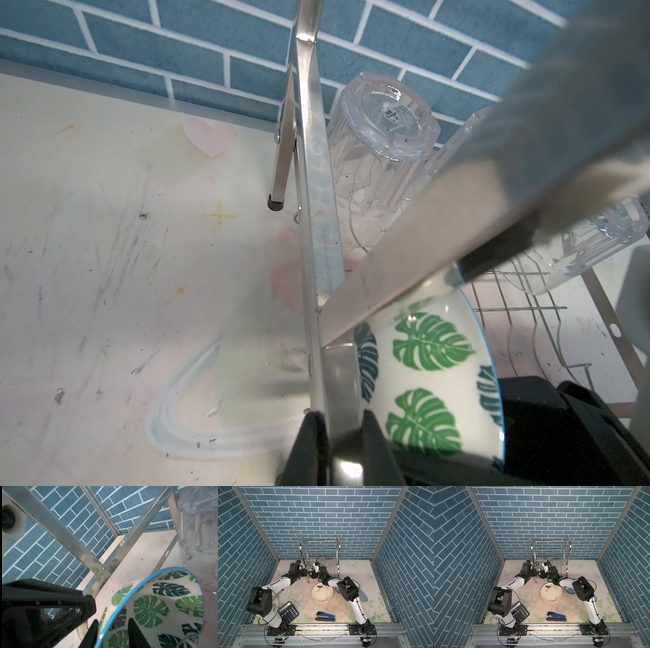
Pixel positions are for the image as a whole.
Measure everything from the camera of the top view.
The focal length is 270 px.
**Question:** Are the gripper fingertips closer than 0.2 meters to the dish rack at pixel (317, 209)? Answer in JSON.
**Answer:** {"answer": true}

